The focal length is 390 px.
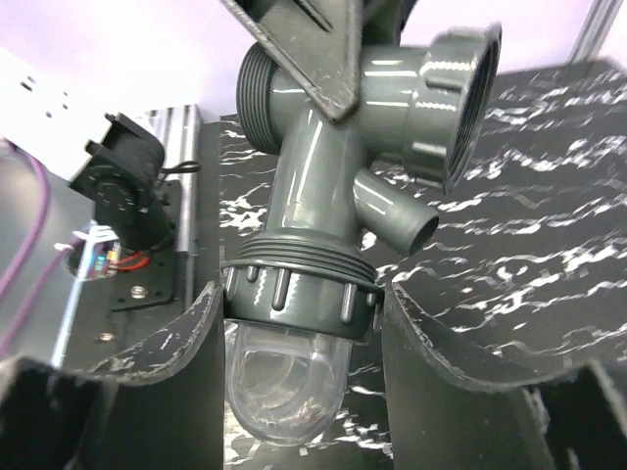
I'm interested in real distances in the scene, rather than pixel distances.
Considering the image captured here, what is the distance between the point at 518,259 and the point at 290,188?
358 millimetres

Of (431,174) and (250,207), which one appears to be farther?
(250,207)

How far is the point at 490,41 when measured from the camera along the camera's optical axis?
0.136 metres

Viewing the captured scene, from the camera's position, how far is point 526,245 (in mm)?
435

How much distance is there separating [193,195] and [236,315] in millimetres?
430

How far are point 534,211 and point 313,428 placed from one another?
43.9cm

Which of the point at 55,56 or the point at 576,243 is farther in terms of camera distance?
the point at 55,56

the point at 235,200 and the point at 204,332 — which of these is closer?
the point at 204,332

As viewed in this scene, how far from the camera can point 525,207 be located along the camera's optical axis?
0.473 metres

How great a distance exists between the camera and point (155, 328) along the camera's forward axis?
39.5 centimetres

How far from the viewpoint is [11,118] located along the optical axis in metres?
0.311

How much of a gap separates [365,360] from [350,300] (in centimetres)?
4.4

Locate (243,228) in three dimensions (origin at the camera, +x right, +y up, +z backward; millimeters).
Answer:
(-93, 13, -481)

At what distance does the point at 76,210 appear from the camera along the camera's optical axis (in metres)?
0.521

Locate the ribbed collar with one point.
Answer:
[294, 280]

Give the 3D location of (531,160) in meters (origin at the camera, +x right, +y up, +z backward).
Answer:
(0.296, 0.110, -0.527)

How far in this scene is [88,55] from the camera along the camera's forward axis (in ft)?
1.932

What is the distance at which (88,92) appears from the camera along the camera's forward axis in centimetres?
63.2
